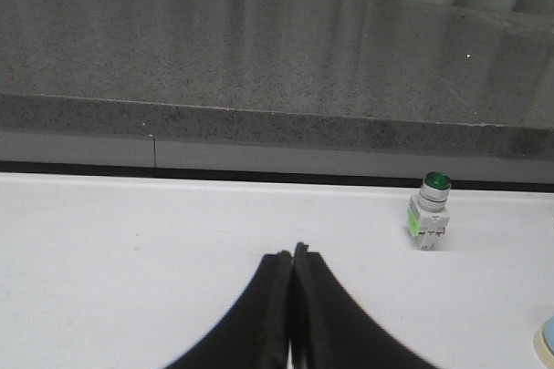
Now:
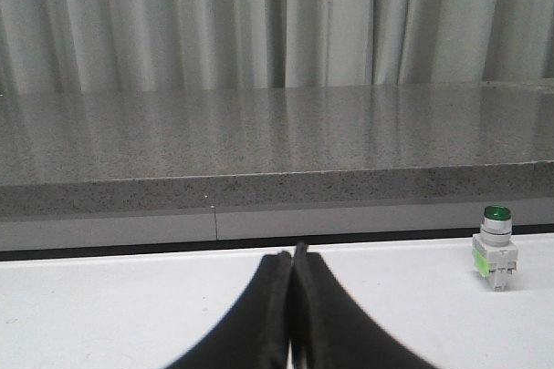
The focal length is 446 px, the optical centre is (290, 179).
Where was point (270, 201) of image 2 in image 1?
[214, 137]
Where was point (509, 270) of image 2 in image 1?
[438, 233]
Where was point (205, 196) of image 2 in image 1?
[143, 124]
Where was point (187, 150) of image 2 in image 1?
[126, 62]
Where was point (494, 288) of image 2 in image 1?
[420, 247]
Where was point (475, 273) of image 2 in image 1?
[405, 229]
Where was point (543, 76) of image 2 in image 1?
[513, 7]
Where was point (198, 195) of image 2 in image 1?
[135, 122]
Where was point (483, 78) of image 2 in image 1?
[454, 1]
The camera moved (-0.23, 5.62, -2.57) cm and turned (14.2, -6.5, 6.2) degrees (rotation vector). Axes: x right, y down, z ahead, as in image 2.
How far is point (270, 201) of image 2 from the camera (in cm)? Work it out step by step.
Match in image 1: (214, 137)
Lens distortion: small
Without the rotation = (214, 137) rotated by (-14.2, 6.5, -6.2) degrees = (267, 254)
Parallax in y = 254 - 201 = 53 px
Pixels from centre = 254 - 179 = 75 px
Depth = (focal length · move down - pixels from centre · move ahead) / parallax = (446 · 5.62 - 75 · (-2.57)) / 53 = (2506.52 - (-192.75)) / 53 = 2699.27 / 53 = 50.9 cm
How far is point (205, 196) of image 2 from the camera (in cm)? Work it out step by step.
Match in image 1: (143, 124)
Lens distortion: small
Without the rotation = (143, 124) rotated by (-14.2, 6.5, -6.2) degrees = (198, 248)
Parallax in y = 248 - 196 = 52 px
Pixels from centre = 248 - 179 = 69 px
Depth = (focal length · move down - pixels from centre · move ahead) / parallax = (446 · 5.62 - 69 · (-2.57)) / 52 = (2506.52 - (-177.33)) / 52 = 2683.85 / 52 = 51.6 cm
